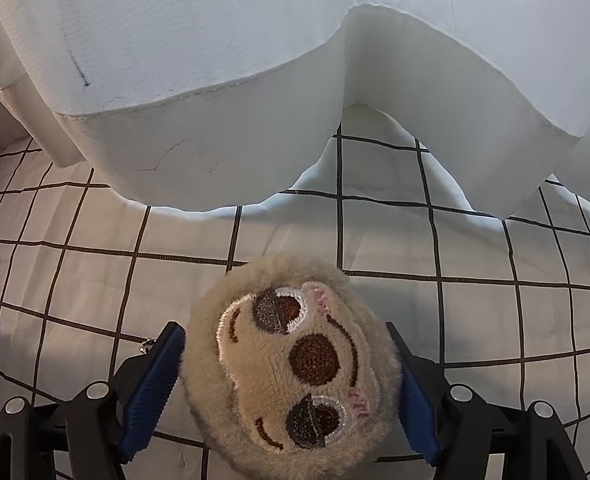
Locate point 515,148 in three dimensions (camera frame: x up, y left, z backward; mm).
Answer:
(47, -111, -124)

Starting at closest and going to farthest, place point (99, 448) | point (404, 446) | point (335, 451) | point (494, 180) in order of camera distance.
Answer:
point (99, 448)
point (335, 451)
point (404, 446)
point (494, 180)

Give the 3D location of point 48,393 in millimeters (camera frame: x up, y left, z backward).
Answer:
(-79, 128, -110)

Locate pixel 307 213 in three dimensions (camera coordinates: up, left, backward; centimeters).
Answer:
(1.4, -0.7, -16.7)

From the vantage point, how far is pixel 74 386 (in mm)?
114

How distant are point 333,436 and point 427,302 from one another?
0.287 ft

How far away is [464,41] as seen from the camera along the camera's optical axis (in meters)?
0.108

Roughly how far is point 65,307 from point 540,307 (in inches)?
10.70

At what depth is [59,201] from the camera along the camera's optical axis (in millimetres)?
161

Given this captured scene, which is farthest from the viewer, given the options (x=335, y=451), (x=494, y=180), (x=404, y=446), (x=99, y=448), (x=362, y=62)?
(x=362, y=62)

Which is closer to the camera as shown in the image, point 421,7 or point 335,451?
point 335,451

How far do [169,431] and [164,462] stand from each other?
0.053 feet

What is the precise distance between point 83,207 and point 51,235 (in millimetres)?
28

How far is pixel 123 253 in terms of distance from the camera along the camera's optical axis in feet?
0.490

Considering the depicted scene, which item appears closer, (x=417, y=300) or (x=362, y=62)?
(x=417, y=300)

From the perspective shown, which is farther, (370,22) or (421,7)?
(370,22)

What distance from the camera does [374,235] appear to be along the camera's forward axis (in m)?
0.163

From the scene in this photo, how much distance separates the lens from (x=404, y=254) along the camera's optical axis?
6.21 inches

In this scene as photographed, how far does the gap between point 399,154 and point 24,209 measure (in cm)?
26.0

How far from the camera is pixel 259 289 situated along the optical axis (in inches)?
4.10

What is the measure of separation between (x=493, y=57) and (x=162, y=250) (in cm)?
18.6

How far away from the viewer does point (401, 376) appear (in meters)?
0.093

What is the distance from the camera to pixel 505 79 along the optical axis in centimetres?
10.0
